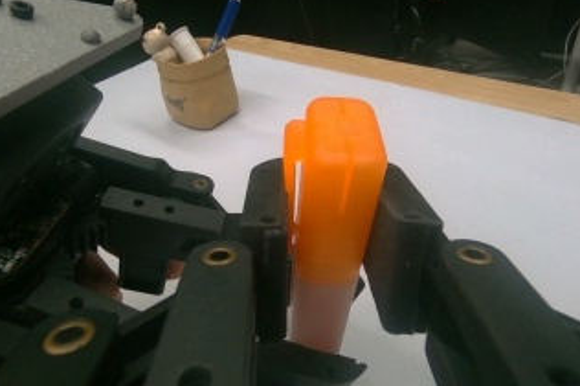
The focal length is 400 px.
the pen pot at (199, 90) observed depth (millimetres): 404
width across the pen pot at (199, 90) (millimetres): 76
